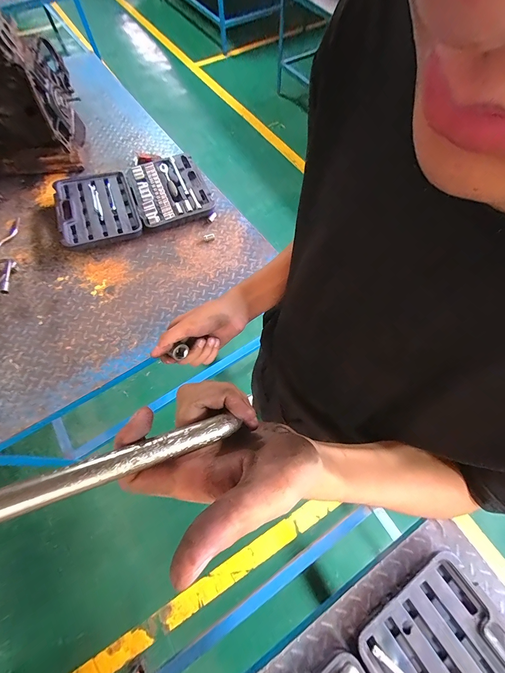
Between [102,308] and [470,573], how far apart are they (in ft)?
3.995

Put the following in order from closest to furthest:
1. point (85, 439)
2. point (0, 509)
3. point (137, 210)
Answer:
point (0, 509) < point (137, 210) < point (85, 439)

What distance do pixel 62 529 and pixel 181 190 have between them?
1.585 metres

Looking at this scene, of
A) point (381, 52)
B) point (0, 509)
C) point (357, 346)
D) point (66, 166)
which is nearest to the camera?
point (0, 509)

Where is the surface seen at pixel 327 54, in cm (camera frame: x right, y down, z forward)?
(6.5, -24.5, 24.7)

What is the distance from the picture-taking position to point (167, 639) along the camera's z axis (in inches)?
43.03

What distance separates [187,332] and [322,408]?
0.207 m

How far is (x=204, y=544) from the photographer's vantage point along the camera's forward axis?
0.118 m

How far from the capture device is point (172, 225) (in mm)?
1115

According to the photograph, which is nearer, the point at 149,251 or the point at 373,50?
the point at 373,50

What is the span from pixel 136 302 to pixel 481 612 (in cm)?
116.9

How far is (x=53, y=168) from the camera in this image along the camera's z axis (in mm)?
1325

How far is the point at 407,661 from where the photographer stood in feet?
1.852

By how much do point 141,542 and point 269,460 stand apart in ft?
4.785

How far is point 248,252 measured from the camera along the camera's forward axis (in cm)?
105.4

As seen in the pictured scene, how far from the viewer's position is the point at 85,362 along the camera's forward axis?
2.850 ft

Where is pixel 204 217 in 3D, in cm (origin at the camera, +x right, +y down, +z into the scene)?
(-19.1, -47.4, 113.7)

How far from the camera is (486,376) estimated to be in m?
0.201

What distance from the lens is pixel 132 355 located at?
872mm

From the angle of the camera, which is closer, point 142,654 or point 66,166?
point 142,654

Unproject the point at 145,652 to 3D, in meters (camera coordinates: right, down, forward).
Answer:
(-0.407, 1.200, 1.082)

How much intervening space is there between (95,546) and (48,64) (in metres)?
2.134

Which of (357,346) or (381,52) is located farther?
(357,346)
